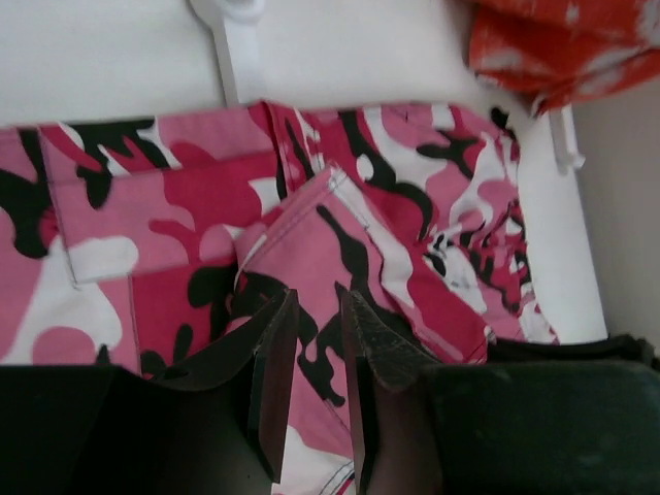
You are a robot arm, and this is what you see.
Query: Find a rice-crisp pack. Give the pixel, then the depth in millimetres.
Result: Rice-crisp pack not visible.
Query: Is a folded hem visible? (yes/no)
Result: Yes.
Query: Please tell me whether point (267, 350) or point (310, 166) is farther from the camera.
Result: Point (310, 166).
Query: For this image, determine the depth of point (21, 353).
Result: 226 mm.
